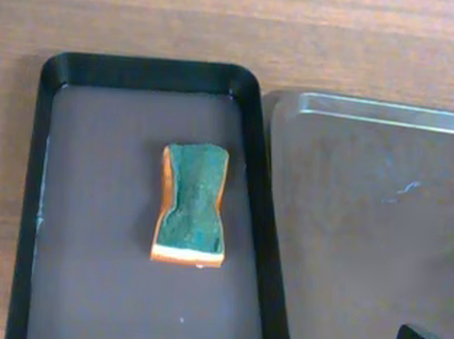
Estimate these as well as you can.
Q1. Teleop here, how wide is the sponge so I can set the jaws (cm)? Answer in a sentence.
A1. The sponge is approximately 4.6 cm in width.

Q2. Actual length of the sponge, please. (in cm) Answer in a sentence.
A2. The span of the sponge along its longest direction is 10.0 cm.

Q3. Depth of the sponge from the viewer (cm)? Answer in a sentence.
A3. From the look of it, the sponge is 36.3 cm from the camera.

